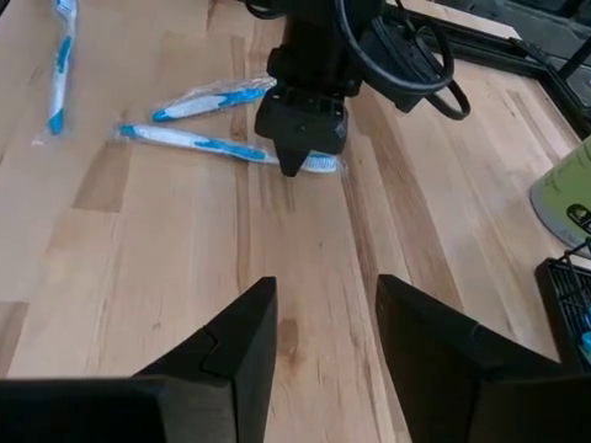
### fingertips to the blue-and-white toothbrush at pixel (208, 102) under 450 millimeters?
yes

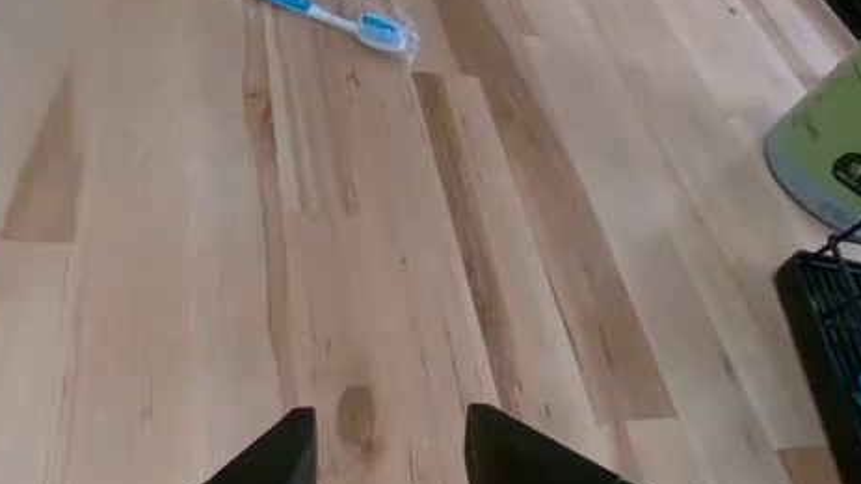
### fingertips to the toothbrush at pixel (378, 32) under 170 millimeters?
no

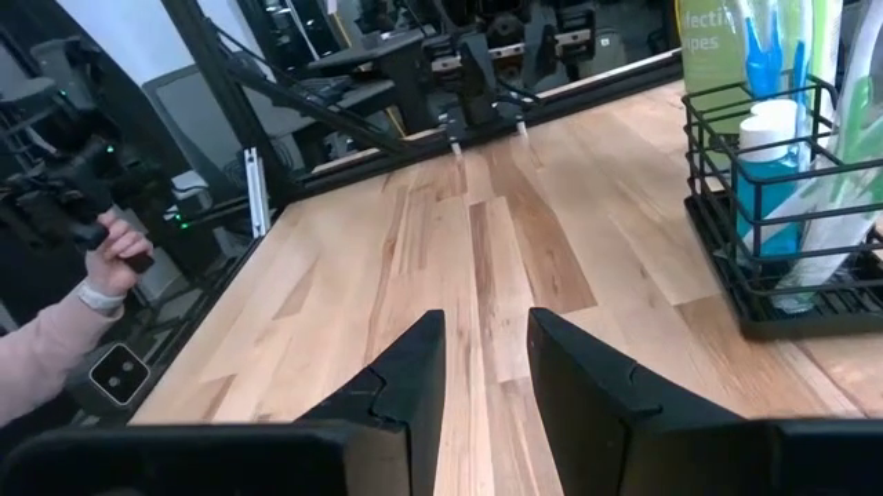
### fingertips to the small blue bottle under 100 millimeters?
no

